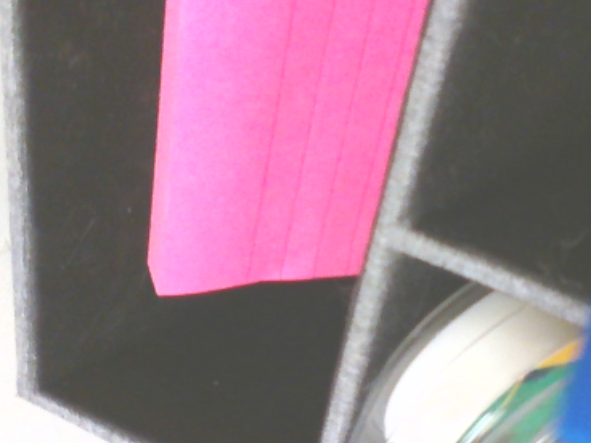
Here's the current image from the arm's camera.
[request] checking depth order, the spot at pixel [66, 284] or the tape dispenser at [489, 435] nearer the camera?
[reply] tape dispenser at [489, 435]
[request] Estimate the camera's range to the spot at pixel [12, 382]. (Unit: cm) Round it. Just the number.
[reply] 27
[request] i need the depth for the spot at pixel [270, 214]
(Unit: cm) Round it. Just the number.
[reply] 21
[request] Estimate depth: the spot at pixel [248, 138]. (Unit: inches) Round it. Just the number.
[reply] 8
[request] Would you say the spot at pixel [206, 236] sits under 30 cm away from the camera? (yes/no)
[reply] Yes.
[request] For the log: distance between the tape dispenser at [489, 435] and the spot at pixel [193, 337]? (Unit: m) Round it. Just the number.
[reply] 0.10
